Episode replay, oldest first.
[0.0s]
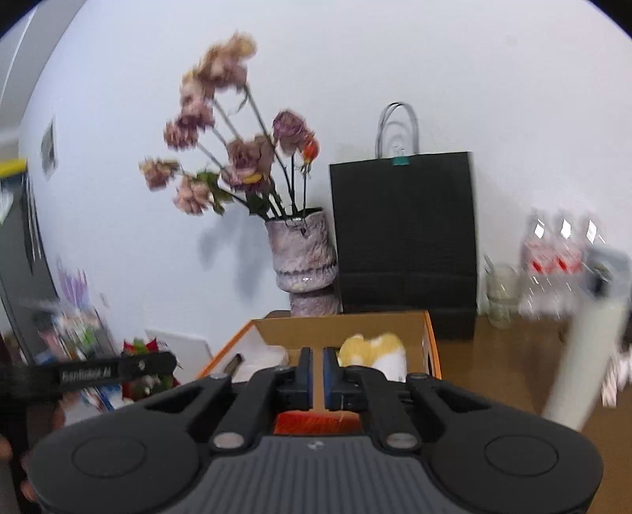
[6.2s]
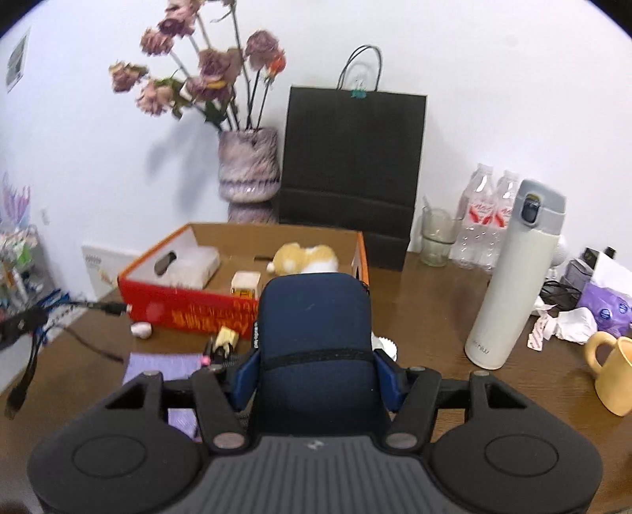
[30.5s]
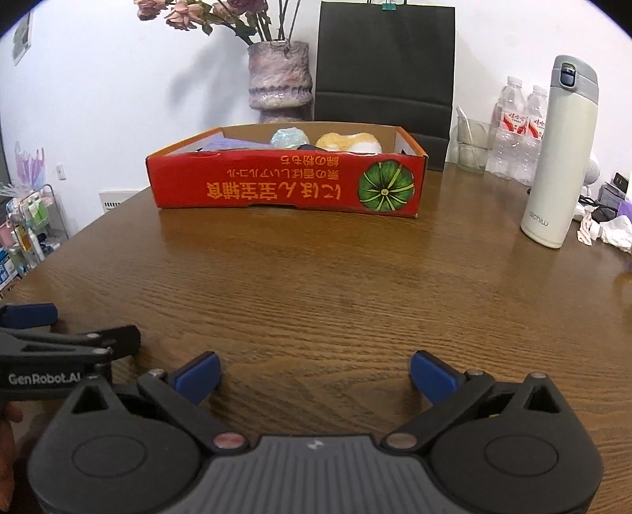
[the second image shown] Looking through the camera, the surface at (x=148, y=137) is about 66.0 centimetres away.
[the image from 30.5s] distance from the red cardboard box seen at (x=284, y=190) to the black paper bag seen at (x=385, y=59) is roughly 34.3 centimetres
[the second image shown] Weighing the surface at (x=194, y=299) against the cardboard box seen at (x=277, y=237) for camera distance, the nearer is the surface at (x=194, y=299).
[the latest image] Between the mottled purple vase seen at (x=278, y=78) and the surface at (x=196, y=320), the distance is 48.7 centimetres.
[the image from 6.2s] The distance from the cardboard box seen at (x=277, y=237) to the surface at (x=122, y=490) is 49.6 centimetres.
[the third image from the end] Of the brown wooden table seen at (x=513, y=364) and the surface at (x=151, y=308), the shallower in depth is the brown wooden table seen at (x=513, y=364).
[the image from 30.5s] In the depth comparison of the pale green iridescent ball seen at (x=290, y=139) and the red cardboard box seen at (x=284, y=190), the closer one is the red cardboard box.
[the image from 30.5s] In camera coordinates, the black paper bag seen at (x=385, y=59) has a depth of 39.2 centimetres.
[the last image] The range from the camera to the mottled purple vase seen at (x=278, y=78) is 44.8 centimetres.
